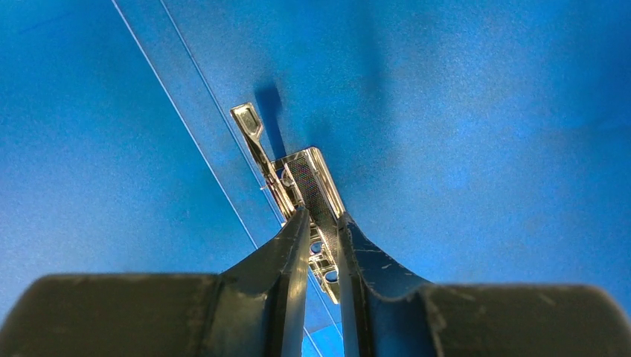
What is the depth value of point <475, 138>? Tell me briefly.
The estimated depth of point <475, 138> from the camera is 15.7 cm.
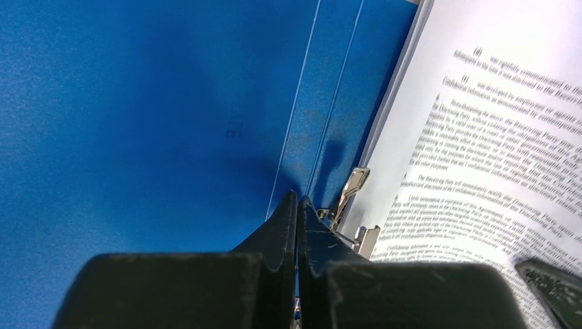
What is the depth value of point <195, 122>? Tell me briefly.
The estimated depth of point <195, 122> from the camera is 12.3 cm.
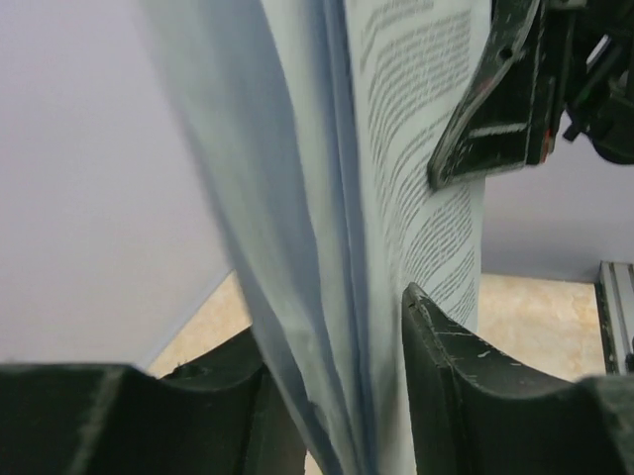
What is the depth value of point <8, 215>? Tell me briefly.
The estimated depth of point <8, 215> from the camera is 57.7 cm.
